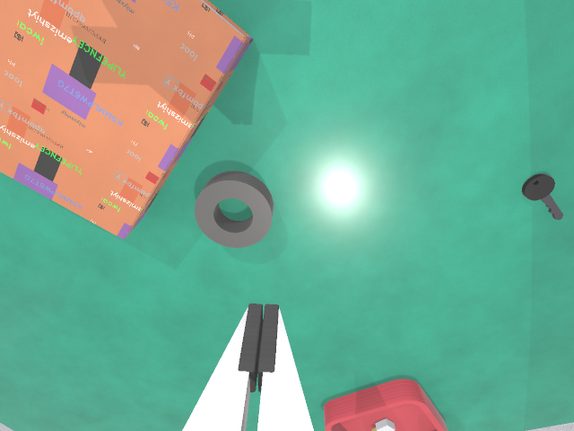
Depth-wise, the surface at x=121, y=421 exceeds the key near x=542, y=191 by 0.206m.
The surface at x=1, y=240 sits 0.290m from the camera.
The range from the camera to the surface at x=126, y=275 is 0.307m.
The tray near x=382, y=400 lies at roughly 0.368m from the camera.
